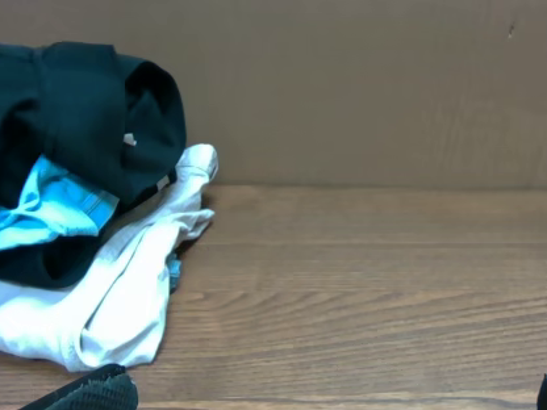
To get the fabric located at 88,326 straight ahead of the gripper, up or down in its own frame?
For pointing at the fabric located at 88,326, the required vertical shift in the tool frame is down.
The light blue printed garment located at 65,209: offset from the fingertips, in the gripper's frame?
Measured from the fingertips in the gripper's own frame, the light blue printed garment located at 65,209 lies 20.0 centimeters to the left, 4.7 centimeters down and 21.9 centimeters forward.
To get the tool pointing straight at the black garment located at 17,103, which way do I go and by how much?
Go 21.3 centimeters to the left and 2.9 centimeters up.
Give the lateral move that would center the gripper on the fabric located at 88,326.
Roughly 17.9 centimeters to the left for the fabric located at 88,326.
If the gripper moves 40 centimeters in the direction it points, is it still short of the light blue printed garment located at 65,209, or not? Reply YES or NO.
NO
